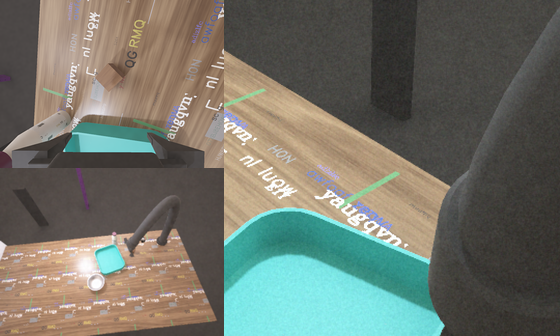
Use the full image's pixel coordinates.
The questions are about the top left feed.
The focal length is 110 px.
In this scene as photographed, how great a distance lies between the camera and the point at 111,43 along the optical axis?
20.5 centimetres

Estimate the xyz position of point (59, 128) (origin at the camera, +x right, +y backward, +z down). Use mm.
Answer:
(-112, -227, 94)

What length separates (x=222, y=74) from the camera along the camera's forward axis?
6.74 inches

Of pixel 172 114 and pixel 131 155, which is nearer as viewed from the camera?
pixel 131 155

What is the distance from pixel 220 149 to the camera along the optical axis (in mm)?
193

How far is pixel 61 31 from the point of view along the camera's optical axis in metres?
0.227

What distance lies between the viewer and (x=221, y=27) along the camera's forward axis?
16.1cm

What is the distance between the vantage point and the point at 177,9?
0.170 metres

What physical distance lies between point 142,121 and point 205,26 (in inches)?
7.63

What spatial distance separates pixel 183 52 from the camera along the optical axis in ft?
0.586

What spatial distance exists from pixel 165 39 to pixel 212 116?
0.518 feet

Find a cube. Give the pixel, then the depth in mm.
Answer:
(109, 76), 182 mm

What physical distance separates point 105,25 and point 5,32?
1.652 metres

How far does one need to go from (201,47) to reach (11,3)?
68.27 inches

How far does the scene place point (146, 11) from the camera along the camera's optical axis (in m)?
0.181

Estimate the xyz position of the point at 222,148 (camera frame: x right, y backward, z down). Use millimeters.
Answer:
(198, -191, 115)

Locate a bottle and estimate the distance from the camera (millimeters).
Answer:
(36, 136), 182 millimeters

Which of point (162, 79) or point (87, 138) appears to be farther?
point (87, 138)

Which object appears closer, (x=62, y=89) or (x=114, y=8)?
(x=114, y=8)
